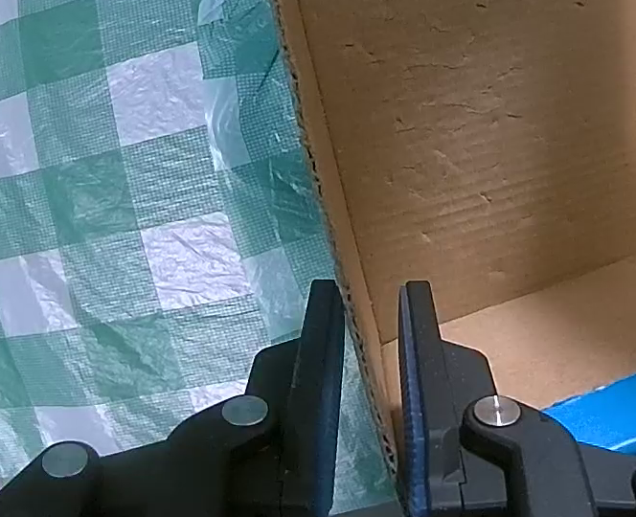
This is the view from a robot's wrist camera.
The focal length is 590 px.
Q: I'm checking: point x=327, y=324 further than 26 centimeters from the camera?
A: nope
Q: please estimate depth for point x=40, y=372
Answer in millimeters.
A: approx. 211 millimeters
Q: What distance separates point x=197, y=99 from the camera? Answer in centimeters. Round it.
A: approx. 19 centimeters
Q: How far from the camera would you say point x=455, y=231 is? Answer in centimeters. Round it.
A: approx. 19 centimeters
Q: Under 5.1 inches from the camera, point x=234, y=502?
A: yep
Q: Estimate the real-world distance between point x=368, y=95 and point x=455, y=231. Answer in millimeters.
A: approx. 54 millimeters
